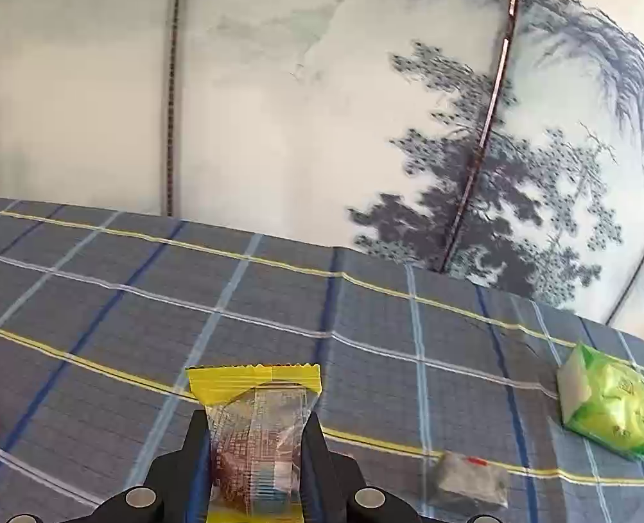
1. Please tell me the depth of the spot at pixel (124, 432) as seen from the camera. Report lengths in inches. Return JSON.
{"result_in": 9.5}
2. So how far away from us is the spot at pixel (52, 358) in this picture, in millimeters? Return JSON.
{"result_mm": 277}
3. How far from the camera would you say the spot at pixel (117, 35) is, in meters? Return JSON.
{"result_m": 0.522}
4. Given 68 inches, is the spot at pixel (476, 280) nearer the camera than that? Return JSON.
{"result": true}
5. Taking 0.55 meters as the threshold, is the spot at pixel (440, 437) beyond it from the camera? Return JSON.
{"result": false}
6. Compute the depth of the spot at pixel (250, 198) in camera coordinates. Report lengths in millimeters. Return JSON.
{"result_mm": 665}
